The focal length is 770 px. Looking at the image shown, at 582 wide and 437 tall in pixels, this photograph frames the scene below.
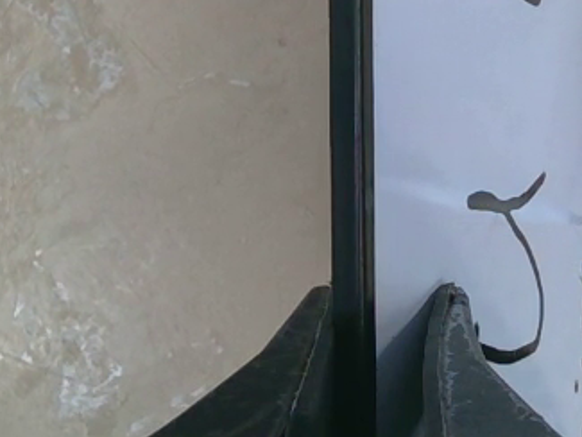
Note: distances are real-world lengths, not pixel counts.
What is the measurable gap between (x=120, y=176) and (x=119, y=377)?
0.089 m

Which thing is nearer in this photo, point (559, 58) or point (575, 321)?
point (559, 58)

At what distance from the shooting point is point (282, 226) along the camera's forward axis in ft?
1.192

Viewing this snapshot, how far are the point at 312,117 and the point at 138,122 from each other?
3.02 inches

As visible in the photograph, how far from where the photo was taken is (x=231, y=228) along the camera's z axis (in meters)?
0.362

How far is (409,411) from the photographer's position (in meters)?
0.129

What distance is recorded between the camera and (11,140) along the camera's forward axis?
35.3cm

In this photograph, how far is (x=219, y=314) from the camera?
1.198 ft

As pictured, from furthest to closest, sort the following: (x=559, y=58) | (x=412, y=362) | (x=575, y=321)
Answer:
(x=575, y=321) > (x=559, y=58) > (x=412, y=362)

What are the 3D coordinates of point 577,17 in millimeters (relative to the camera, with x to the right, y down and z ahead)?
(82, -58, 209)

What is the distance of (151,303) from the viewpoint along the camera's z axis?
36.3cm

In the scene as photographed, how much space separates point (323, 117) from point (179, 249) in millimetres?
88

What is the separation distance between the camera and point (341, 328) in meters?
0.121

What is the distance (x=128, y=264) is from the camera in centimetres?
36.0

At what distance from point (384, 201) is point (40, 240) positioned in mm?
263

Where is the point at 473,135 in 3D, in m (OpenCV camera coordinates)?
(0.038, -0.017, 0.154)

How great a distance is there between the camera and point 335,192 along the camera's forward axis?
0.120m

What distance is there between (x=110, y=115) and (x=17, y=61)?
0.044 metres

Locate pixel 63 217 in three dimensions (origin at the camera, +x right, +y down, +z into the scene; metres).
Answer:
(-0.096, -0.001, 0.357)

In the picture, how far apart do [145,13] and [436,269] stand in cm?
25.1

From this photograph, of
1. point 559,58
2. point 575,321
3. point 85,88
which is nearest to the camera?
point 559,58

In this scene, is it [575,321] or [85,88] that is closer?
[575,321]

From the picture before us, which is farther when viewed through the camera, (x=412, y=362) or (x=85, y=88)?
(x=85, y=88)
